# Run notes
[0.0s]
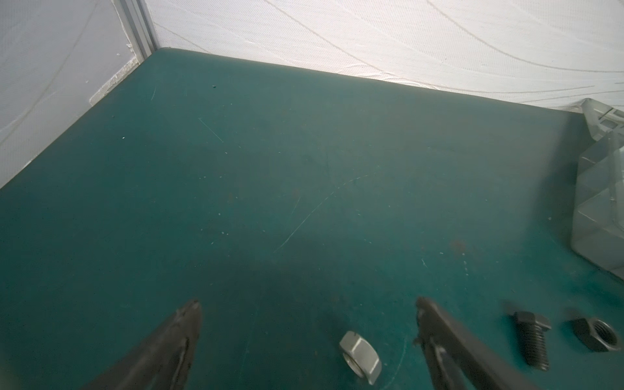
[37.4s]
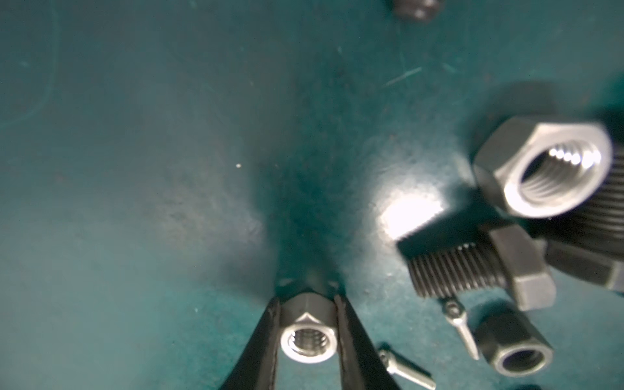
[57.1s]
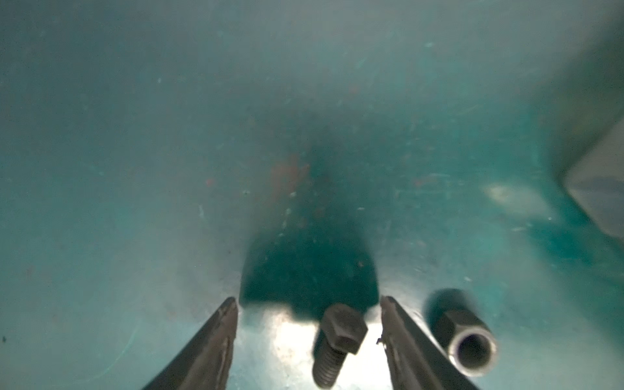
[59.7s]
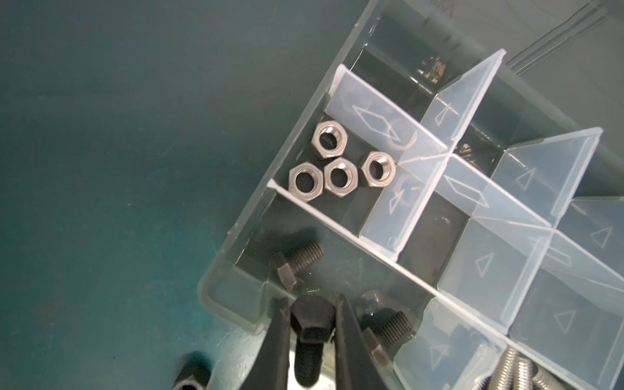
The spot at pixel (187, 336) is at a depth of 0.151 metres.
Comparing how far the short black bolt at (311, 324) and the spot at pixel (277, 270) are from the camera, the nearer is the short black bolt at (311, 324).
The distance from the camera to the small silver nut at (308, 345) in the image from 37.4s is 0.089 metres.
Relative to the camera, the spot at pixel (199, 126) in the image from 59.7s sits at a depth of 0.157 metres.
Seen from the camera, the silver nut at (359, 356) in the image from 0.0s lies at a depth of 0.127 metres.
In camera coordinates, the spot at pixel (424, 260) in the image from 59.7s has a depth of 0.168 metres.
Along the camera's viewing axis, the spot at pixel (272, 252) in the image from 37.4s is 0.085 metres out.
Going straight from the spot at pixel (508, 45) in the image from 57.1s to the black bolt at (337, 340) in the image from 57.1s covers 0.137 metres.
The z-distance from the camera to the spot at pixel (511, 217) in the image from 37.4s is 0.072 metres.
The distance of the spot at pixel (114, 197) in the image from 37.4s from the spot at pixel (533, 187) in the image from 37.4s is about 0.135 metres.
